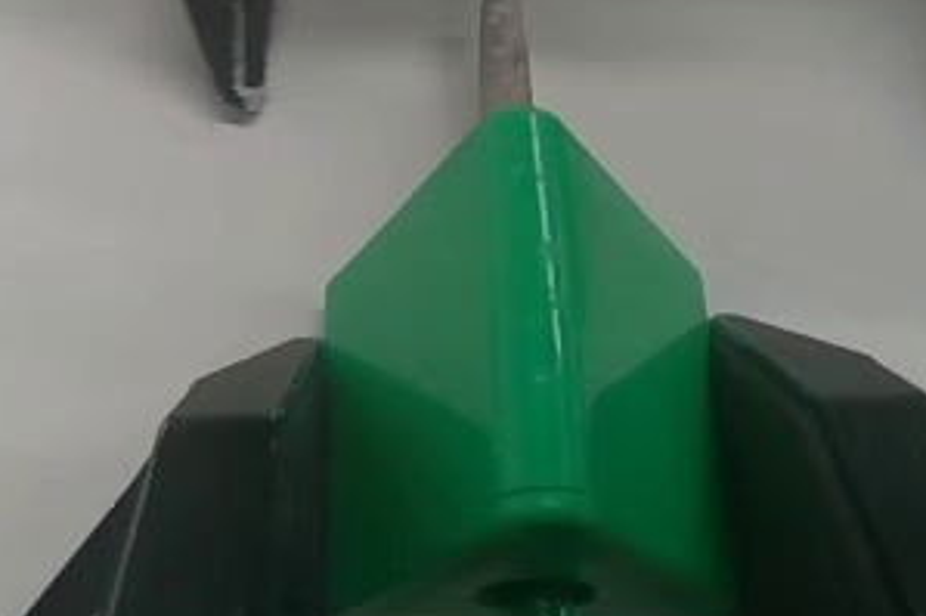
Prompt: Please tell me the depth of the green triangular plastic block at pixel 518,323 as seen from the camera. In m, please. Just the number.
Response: 0.077

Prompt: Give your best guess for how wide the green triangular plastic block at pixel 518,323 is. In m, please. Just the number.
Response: 0.028

